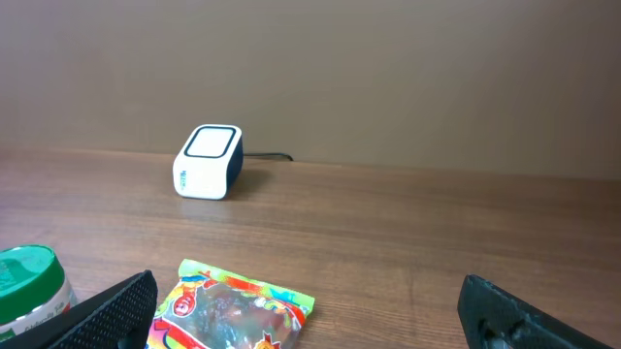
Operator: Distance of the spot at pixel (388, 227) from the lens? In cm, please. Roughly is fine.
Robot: About 44 cm.
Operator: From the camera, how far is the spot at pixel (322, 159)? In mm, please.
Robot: I'd estimate 634 mm.
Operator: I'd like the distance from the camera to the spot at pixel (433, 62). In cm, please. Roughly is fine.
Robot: 52 cm from the camera.
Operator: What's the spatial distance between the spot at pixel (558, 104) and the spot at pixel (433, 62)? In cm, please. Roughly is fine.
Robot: It's about 22 cm.
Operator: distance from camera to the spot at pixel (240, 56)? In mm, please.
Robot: The camera is 564 mm from the spot at pixel (240, 56).
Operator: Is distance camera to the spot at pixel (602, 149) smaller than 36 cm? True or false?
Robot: False.
